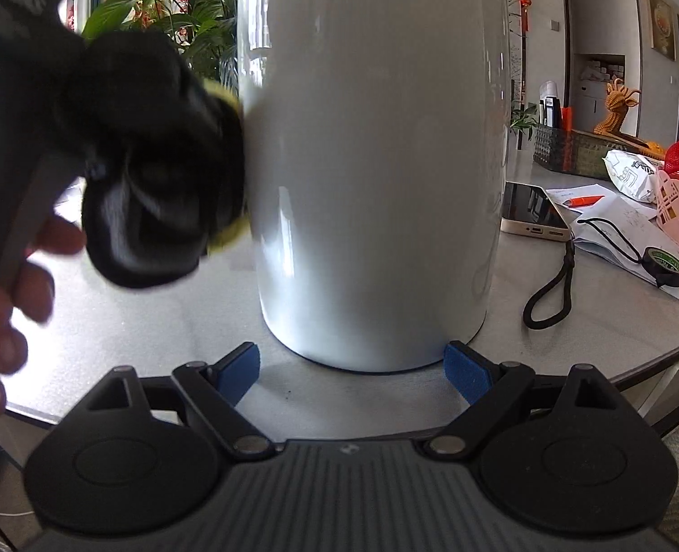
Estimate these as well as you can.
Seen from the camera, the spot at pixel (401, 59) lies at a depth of 8cm.
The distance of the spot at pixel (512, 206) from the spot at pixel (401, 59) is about 30cm.
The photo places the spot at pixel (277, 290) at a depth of 14cm.
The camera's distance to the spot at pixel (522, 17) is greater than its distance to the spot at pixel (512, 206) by 136cm.
